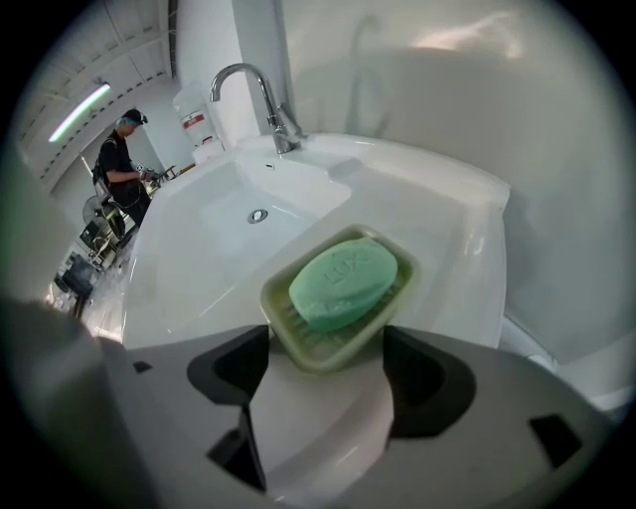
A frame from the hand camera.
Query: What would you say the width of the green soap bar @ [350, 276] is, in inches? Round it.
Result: 2
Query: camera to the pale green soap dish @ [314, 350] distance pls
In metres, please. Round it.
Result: 0.09
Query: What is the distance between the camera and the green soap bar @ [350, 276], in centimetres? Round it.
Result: 11
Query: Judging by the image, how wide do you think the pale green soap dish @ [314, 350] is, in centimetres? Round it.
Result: 9
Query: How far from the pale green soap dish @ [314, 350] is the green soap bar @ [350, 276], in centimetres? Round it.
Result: 6
